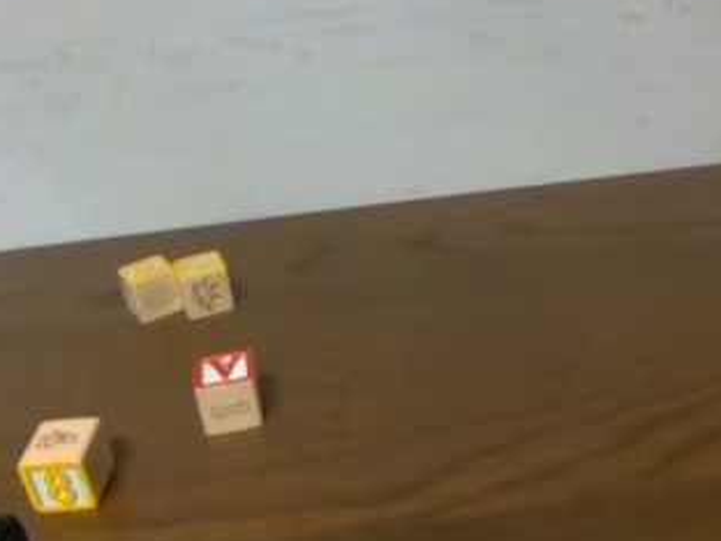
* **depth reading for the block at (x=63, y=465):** 33.3 centimeters
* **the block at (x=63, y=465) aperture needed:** 4.1 centimeters
